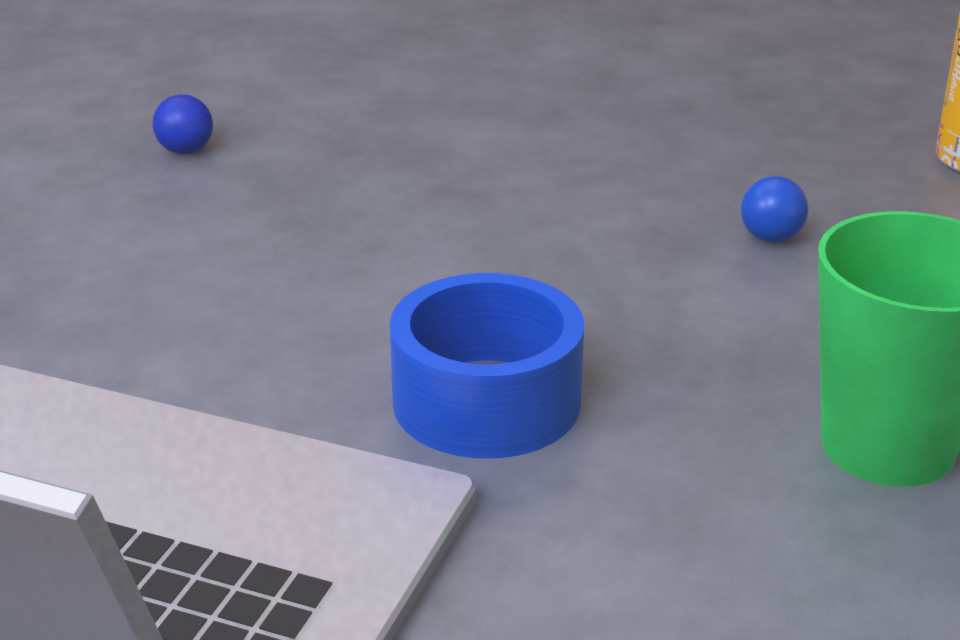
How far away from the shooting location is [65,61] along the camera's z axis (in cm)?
114.6

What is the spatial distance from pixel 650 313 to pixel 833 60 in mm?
409

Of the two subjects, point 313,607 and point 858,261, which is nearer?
point 313,607

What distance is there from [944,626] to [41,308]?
1.665ft

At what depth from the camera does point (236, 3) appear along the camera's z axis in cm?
125.4

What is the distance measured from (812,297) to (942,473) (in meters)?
0.169

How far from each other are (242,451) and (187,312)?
0.154 metres

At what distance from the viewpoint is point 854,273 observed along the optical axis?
2.350 ft

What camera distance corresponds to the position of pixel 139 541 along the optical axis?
64.9cm

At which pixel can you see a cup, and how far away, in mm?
(891, 346), 653 mm

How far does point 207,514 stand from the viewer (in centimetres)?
66.6

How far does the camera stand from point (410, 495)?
0.677 m

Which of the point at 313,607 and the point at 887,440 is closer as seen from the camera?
the point at 313,607

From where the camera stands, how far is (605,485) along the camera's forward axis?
70.3cm

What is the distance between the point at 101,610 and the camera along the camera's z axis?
1.323ft

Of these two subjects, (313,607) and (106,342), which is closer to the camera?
(313,607)

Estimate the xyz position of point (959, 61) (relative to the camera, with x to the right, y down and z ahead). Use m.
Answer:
(0.305, -0.164, 0.950)

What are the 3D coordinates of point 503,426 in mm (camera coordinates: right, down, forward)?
(11, 51, 711)
